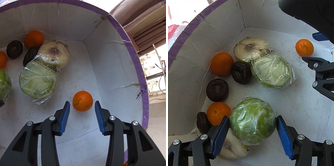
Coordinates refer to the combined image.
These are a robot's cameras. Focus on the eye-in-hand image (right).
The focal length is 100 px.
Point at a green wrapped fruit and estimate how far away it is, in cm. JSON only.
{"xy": [252, 121], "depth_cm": 9.4}
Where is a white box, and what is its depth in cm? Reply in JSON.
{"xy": [292, 99], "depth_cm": 16.0}
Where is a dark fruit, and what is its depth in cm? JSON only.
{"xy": [202, 122], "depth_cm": 14.1}
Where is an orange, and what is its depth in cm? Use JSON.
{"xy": [218, 113], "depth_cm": 13.8}
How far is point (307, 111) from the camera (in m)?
0.151
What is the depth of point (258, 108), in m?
0.102
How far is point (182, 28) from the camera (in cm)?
9.5
